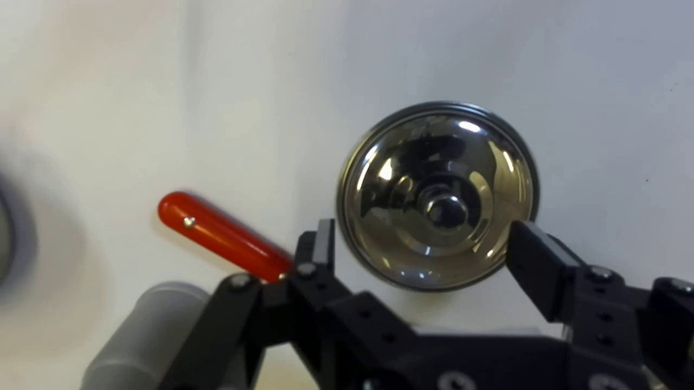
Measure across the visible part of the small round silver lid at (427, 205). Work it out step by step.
Actual size ≈ 8.9 cm
Opposite edges: (378, 276), (493, 114)
Size in pixels = √((493 − 378)² + (276 − 114)²) = 199 px
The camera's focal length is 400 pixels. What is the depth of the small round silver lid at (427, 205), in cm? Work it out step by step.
Distance = focal length × actual size ÷ size in pixels = 400 × 8.9 ÷ 199 = 17.9 cm
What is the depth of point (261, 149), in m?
0.18
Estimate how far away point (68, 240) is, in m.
0.20
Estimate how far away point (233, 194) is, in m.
0.19
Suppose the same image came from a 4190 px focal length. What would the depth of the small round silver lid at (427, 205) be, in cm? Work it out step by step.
Distance = focal length × actual size ÷ size in pixels = 4190 × 8.9 ÷ 199 = 187.4 cm
